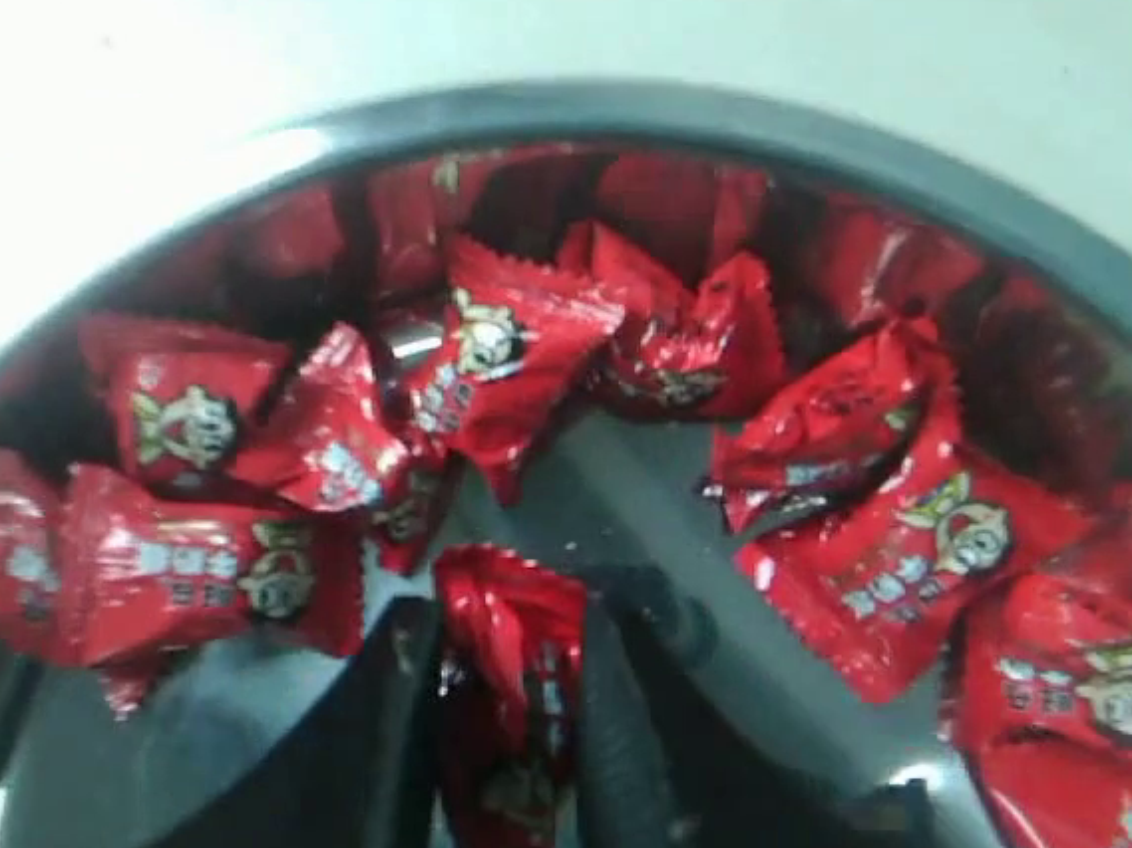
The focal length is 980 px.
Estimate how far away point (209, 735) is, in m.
0.161
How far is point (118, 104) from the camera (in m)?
0.181
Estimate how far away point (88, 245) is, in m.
0.136
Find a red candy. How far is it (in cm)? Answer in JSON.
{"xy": [516, 616], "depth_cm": 10.8}
